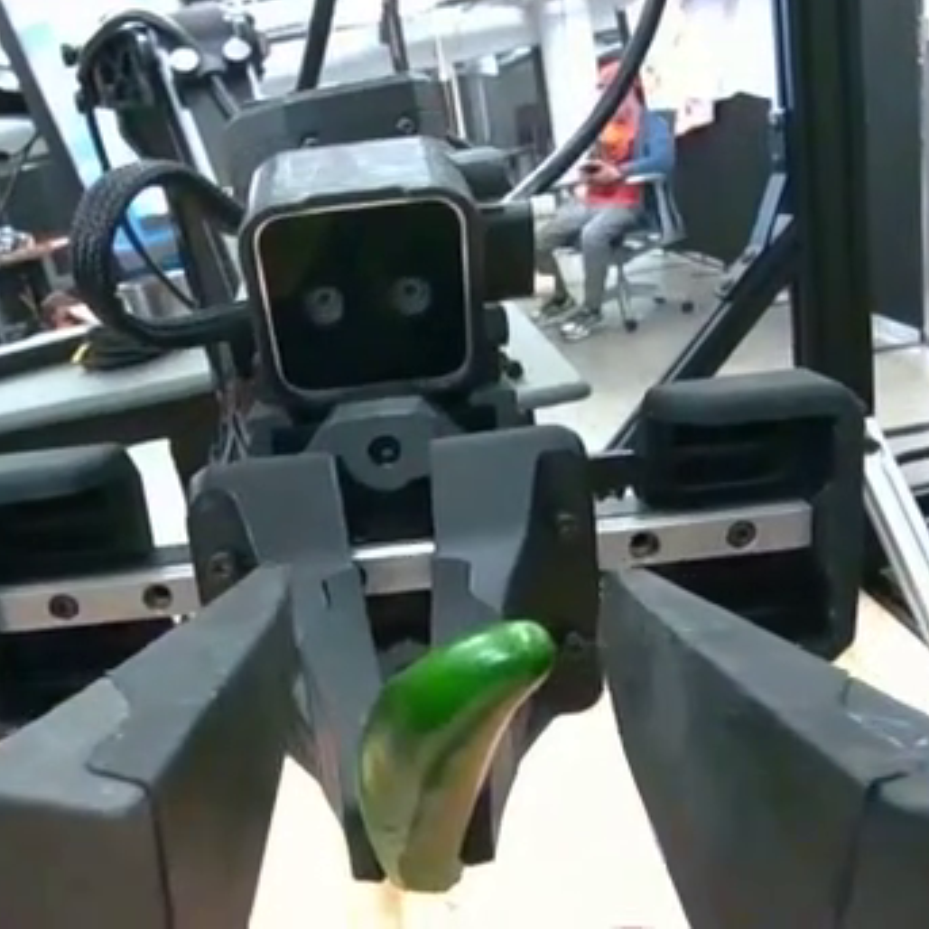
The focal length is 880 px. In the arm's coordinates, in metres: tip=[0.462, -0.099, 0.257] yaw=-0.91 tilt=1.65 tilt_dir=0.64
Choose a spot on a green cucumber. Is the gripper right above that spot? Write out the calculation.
Green cucumber: at (450, 700)
Going straight down, the gripper lands at: (483, 790)
Error right in the picture ≈ -0.002 m
Error up in the picture ≈ -0.022 m (measured in the arm's xy plane; from this camera angle, the point appears above the landing spot)
Picture right, in the arm's axes = (cos(yaw), sin(yaw)) = (cos(-0.91), sin(-0.91)) = (0.614, -0.790)
Picture up, in the arm's axes = (-sin(yaw), cos(yaw)) = (0.790, 0.614)
Move = error right × picture right + error up × picture up = -0.002 × (0.614, -0.790) + (-0.022) × (0.790, 0.614) = (-0.019, -0.012) m
New position = tip + move = (0.462, -0.099) + (-0.019, -0.012) = (0.443, -0.111) m
Length of the move = √((-0.019)² + (-0.012)²) = 0.022 m
Lined up (within 0.02 m)? 0.022 ≥ 0.02, so no
